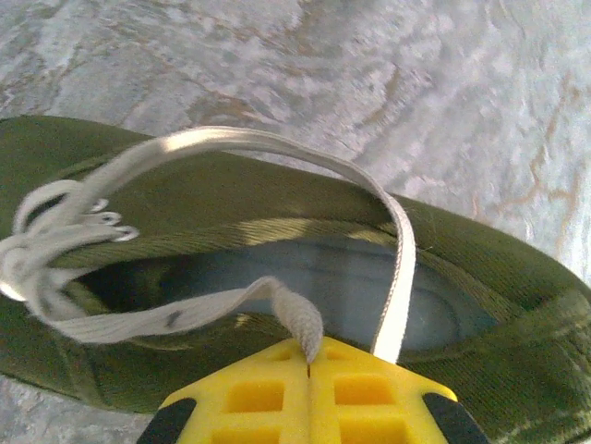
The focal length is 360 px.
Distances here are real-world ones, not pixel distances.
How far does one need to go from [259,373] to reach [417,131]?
13.3cm

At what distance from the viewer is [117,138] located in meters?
0.138

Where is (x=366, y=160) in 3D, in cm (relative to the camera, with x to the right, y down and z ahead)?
(3.0, -2.8, 16.5)

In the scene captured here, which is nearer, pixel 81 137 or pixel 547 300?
pixel 547 300

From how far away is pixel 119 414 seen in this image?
14.3 cm

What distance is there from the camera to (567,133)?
15.6cm

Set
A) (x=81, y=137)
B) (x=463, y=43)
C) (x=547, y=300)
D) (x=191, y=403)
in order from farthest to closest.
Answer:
(x=463, y=43), (x=81, y=137), (x=547, y=300), (x=191, y=403)

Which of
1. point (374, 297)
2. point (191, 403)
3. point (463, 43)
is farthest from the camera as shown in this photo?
point (463, 43)

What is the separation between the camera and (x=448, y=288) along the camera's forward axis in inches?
4.24

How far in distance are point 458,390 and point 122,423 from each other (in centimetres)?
12.7

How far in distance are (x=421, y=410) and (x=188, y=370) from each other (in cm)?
7.4

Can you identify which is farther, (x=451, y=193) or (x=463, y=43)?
(x=463, y=43)

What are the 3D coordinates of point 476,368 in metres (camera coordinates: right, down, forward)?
(0.047, 0.039, 0.095)

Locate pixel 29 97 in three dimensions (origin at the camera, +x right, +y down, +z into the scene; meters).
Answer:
(-0.155, -0.071, 0.205)

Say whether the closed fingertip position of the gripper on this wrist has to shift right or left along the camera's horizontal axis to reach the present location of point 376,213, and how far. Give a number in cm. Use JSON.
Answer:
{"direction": "right", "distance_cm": 2.0}

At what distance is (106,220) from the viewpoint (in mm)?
99

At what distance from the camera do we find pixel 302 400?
0.064 metres

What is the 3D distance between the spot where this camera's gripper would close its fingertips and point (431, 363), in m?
0.037

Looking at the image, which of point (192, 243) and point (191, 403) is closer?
point (191, 403)

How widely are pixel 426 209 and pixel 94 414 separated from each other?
0.150 metres

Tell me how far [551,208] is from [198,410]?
152mm

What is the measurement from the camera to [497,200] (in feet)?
0.494

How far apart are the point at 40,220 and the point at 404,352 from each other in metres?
0.112

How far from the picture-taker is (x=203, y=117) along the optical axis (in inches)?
7.26

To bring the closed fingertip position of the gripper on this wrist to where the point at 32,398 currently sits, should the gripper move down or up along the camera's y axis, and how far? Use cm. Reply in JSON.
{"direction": "down", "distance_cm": 3.8}

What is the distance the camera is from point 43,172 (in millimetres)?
126

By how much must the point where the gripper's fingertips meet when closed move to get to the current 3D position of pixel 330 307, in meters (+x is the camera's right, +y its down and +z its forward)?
(0.009, -0.007, 0.029)
